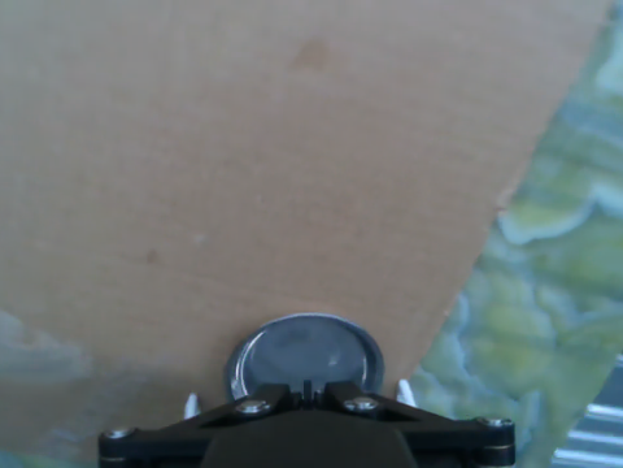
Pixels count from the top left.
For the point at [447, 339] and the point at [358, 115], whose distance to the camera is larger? The point at [447, 339]
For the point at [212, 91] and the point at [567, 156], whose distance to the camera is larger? The point at [567, 156]
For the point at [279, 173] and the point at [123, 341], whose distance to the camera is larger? The point at [123, 341]
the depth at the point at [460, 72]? 22.4 cm
